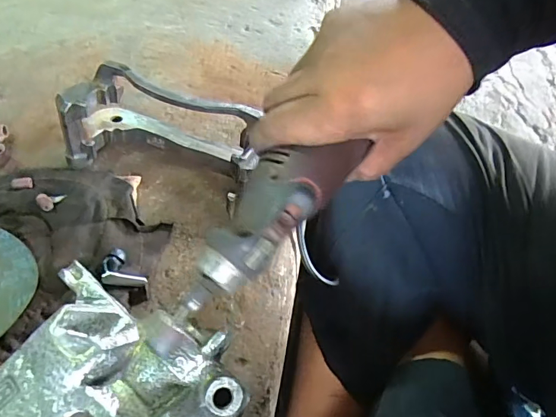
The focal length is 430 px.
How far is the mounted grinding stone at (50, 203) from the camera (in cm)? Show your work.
Edges: (36, 196), (65, 198)
Physical span ≈ 2.3 cm
Span in pixels = √((65 - 36)² + (198 - 196)²) = 29 px
Depth = focal length · physical span / span in pixels = 430 · 2.3 / 29 = 34.1 cm
